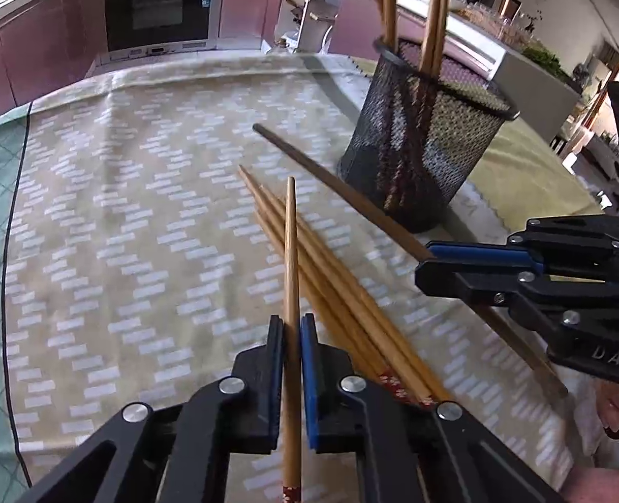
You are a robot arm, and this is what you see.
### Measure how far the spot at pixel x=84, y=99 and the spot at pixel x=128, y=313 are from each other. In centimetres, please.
19.5 cm

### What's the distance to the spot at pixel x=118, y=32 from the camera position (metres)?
1.438 m

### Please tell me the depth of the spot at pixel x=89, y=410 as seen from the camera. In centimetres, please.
9.4 cm

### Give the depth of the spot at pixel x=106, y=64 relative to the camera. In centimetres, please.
155.0 cm

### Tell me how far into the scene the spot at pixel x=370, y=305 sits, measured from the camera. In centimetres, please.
15.1 cm

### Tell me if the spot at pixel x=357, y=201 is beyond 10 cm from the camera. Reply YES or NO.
YES

